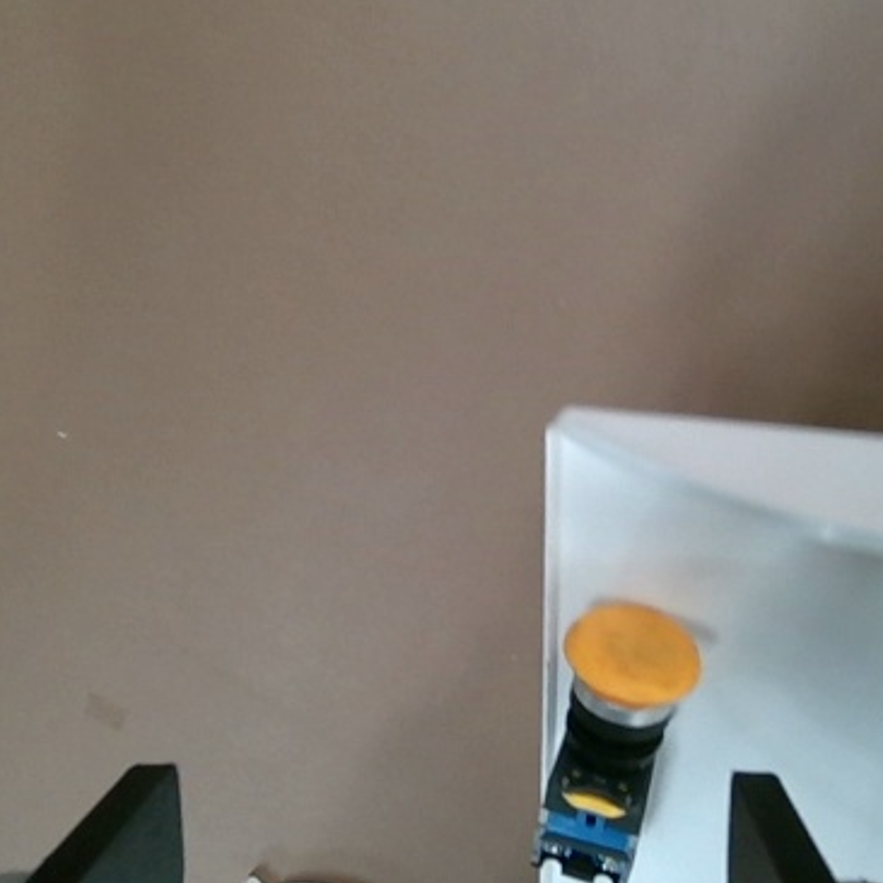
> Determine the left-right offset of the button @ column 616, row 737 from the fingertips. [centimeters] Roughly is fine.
Right 4 centimeters
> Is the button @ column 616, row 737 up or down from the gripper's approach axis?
Down
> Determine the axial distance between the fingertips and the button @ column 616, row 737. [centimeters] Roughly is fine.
~10 centimeters
